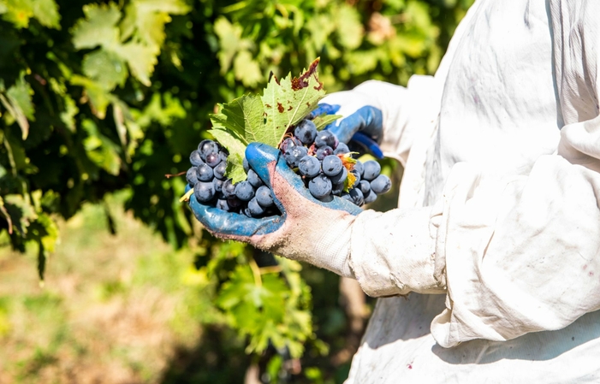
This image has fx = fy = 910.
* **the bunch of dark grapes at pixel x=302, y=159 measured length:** 20.2 cm
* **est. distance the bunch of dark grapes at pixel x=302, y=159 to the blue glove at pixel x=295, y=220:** 6.5 cm
